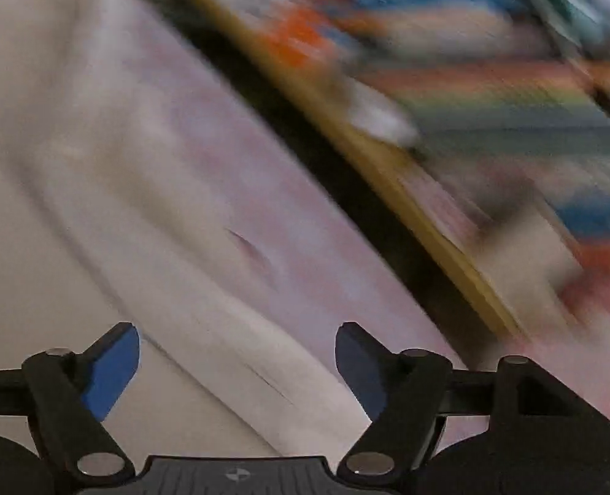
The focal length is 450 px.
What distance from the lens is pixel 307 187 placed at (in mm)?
319

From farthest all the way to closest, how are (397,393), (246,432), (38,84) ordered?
(38,84)
(246,432)
(397,393)

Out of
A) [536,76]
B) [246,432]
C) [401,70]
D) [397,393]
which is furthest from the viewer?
[401,70]

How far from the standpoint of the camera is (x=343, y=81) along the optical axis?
364mm

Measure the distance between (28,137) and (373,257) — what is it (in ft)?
0.779

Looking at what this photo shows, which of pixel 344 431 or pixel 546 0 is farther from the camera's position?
pixel 546 0

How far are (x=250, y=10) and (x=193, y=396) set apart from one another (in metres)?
0.323

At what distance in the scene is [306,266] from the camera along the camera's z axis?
0.907 feet

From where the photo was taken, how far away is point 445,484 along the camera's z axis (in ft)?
0.177

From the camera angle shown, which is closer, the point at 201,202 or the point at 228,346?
the point at 228,346

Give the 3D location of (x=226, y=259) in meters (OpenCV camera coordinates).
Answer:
(-0.042, 0.006, 0.240)

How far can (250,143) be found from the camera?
0.307 metres

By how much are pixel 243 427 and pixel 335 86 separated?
10.99 inches

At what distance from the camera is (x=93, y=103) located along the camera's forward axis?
0.242m

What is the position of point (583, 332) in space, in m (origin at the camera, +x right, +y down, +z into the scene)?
(0.212, 0.065, 0.296)

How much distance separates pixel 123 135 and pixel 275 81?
0.562ft

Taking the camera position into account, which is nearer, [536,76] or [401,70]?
[536,76]

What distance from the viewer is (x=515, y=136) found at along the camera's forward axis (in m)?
0.352

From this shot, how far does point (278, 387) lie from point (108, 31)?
0.275m

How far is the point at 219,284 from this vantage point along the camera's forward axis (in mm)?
228

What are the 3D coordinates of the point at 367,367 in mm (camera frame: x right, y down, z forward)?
(15, 27, 102)

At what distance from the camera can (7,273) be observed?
16.2cm

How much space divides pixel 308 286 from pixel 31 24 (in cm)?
26.0
